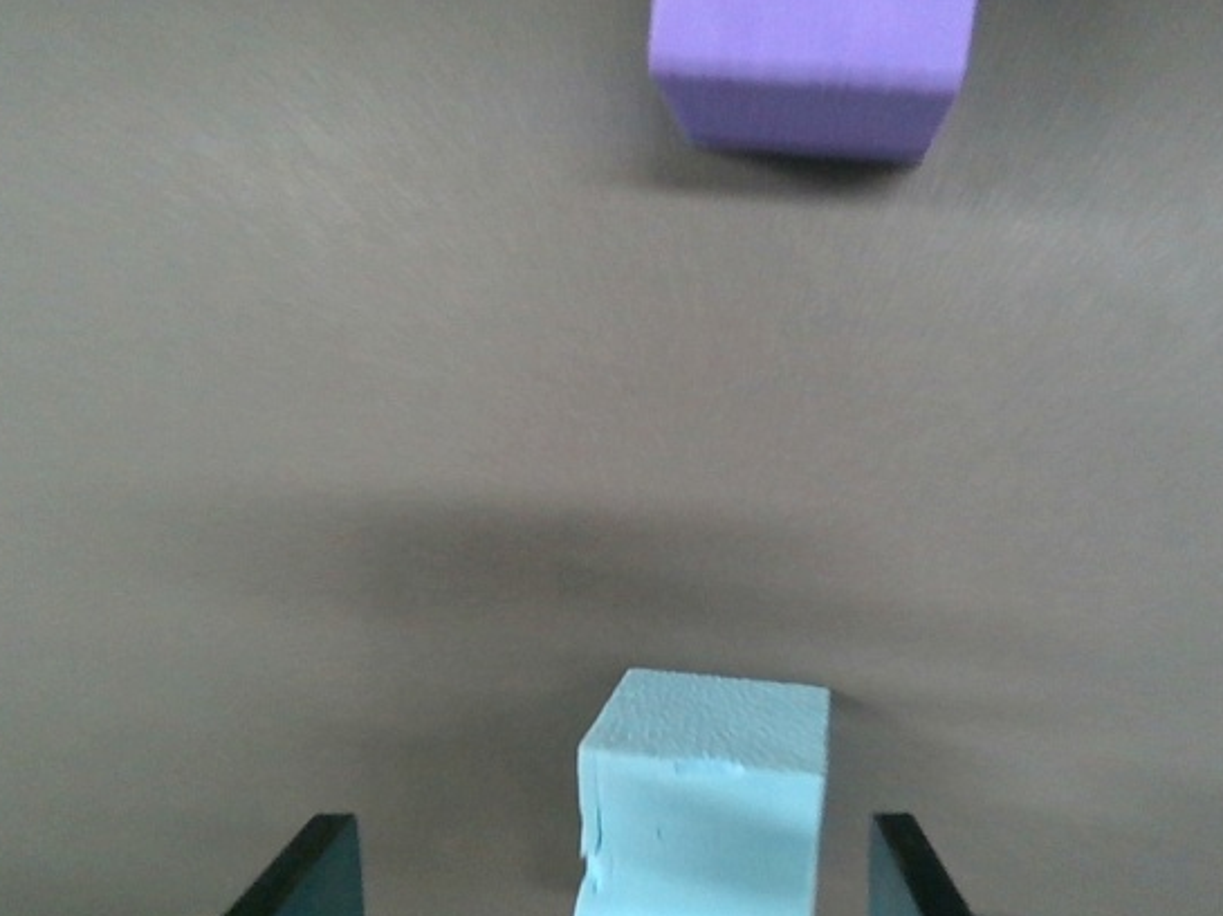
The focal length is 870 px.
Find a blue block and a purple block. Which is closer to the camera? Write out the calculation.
Blue block: pixel (705, 860), depth ~ 19.5 cm
Purple block: pixel (811, 68), depth ~ 17.1 cm
Compare the depths: 17.1 < 19.5
Closer: purple block
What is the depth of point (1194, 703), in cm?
23.4
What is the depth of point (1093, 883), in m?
0.247
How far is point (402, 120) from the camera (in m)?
0.243
